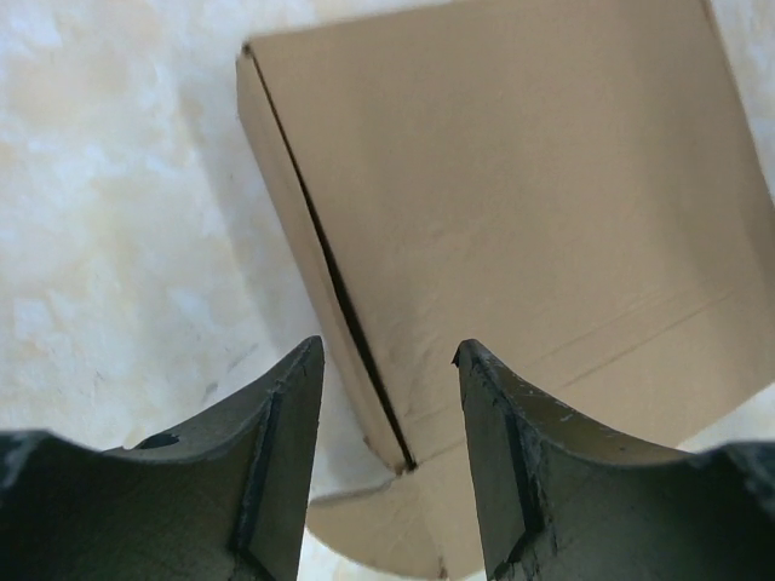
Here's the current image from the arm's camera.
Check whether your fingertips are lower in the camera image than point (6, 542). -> no
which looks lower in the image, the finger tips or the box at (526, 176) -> the finger tips
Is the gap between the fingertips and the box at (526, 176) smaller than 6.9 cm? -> no
